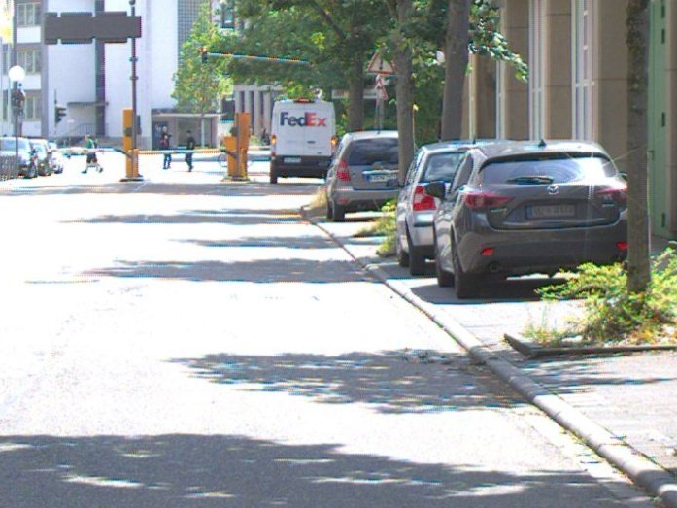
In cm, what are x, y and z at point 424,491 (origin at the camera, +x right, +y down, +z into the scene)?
(38, 104, 1463)

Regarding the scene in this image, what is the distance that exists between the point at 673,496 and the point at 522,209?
53.8 feet

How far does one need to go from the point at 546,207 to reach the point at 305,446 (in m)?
14.2

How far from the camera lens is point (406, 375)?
71.5ft

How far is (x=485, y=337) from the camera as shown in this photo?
26081mm

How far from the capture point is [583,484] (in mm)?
15078

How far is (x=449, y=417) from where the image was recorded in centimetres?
1881

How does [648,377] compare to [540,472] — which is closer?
[540,472]

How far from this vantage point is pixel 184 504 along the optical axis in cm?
1399

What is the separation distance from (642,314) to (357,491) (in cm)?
951

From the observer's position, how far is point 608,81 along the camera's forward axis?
5781 cm

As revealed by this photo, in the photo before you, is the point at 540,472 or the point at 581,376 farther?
the point at 581,376

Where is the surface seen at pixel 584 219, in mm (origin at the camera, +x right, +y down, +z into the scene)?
(2271, -318, 30796)

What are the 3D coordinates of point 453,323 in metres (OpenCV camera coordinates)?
(0.96, 0.58, 27.92)

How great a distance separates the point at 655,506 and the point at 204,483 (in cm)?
206

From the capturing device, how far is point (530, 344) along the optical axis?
80.7 ft

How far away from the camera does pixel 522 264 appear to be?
31195 mm

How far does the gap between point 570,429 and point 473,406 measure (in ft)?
5.55

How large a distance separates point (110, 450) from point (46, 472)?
1.21m

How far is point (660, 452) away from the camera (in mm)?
16260
